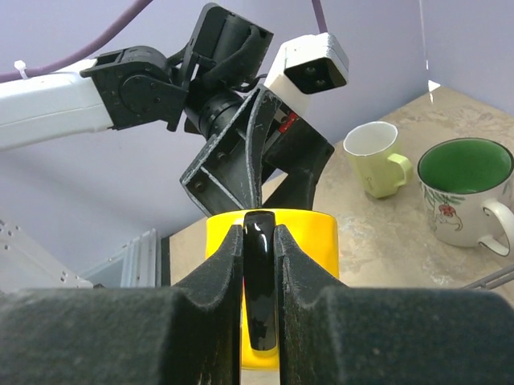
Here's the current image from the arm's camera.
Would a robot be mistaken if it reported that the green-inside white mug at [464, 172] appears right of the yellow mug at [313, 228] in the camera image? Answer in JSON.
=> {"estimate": "no"}
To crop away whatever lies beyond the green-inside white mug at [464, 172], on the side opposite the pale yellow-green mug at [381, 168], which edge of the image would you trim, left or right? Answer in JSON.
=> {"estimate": "right"}
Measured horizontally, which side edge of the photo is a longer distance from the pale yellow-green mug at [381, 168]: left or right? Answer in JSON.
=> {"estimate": "left"}
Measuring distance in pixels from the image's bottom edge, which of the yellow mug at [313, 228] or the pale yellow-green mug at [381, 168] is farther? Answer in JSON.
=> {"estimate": "the pale yellow-green mug"}
